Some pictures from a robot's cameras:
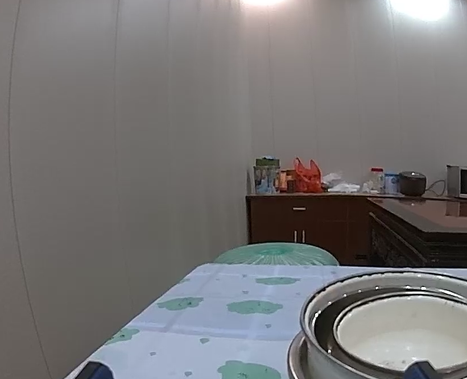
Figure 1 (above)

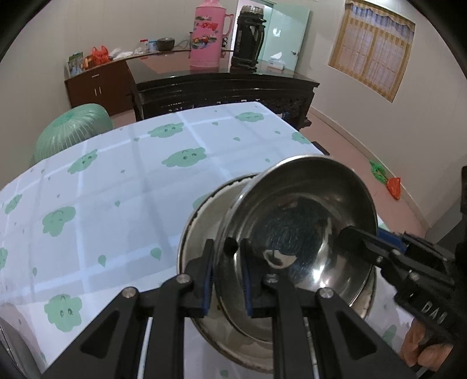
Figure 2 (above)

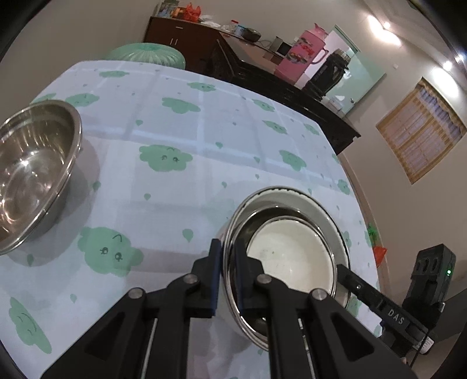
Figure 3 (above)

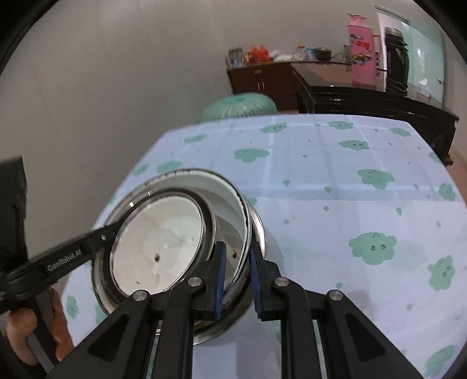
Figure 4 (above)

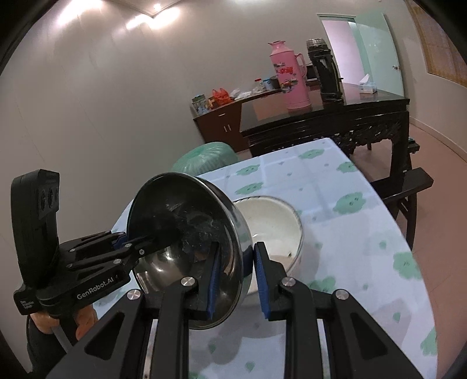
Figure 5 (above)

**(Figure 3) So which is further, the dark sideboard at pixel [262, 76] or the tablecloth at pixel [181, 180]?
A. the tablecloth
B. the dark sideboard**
B. the dark sideboard

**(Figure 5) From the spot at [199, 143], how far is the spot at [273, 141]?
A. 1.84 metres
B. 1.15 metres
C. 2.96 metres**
A. 1.84 metres

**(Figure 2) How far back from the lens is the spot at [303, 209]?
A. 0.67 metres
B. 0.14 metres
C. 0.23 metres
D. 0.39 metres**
B. 0.14 metres

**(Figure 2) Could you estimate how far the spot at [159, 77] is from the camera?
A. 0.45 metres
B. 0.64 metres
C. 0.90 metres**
A. 0.45 metres

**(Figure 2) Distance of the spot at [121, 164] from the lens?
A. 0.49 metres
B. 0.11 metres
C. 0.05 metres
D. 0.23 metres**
D. 0.23 metres

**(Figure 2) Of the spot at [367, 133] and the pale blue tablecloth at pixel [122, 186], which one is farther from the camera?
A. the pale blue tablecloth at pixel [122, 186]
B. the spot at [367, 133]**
B. the spot at [367, 133]

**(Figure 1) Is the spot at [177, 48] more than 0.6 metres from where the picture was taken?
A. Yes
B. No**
A. Yes

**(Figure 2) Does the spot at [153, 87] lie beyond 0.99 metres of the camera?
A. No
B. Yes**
A. No

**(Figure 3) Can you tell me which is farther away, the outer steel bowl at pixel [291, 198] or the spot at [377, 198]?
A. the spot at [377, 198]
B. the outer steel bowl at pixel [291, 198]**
A. the spot at [377, 198]

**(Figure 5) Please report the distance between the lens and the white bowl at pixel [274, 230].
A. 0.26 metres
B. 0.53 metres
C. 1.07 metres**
A. 0.26 metres

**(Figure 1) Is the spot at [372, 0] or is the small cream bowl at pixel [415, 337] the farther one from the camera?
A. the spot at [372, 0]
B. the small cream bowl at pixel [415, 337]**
A. the spot at [372, 0]

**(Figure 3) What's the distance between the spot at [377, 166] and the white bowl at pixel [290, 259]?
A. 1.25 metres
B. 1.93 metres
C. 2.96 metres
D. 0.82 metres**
C. 2.96 metres

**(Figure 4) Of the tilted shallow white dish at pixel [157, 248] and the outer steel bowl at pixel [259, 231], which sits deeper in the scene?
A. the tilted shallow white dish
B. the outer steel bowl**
A. the tilted shallow white dish

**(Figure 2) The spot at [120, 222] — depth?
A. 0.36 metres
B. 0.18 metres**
B. 0.18 metres

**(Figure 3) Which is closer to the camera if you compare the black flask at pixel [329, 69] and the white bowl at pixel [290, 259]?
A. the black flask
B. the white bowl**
B. the white bowl

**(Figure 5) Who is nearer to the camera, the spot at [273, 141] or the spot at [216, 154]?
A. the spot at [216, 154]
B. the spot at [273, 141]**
B. the spot at [273, 141]

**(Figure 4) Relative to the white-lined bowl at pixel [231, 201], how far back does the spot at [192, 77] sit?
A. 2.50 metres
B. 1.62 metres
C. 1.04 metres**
C. 1.04 metres

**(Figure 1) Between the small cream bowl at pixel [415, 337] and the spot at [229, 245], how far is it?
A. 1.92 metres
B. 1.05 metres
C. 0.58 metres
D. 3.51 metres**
A. 1.92 metres

